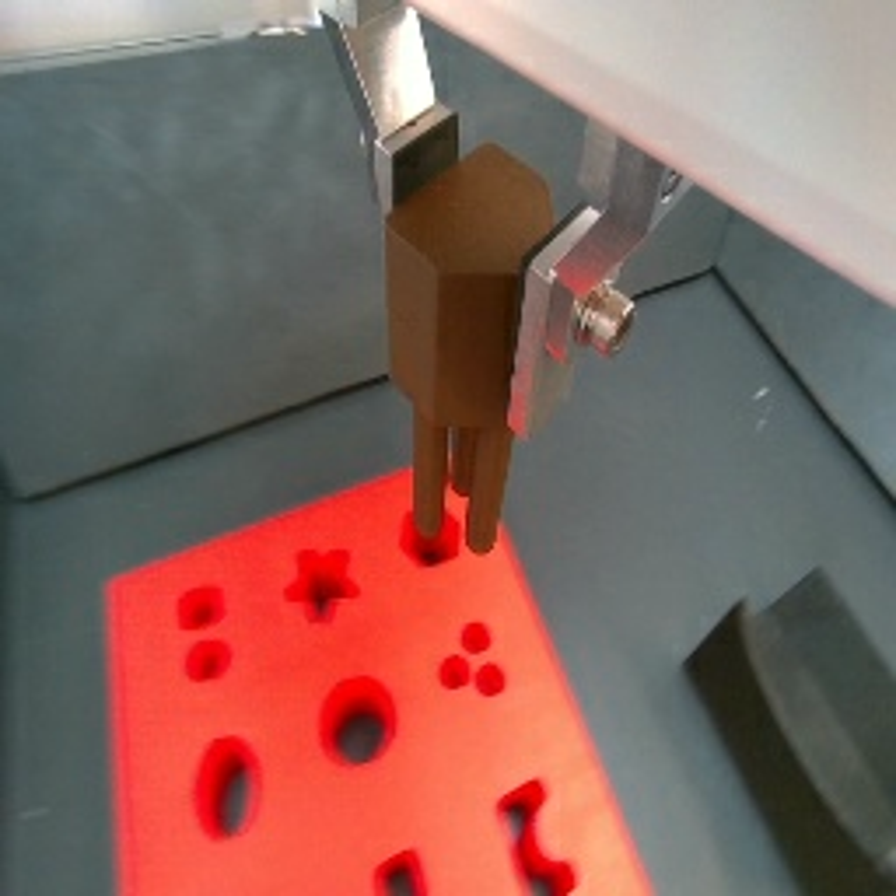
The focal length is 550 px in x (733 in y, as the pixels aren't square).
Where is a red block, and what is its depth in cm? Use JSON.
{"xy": [323, 698], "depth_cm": 29.6}
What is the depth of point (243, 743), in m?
0.286
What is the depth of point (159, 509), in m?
0.397
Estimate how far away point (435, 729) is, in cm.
29.3
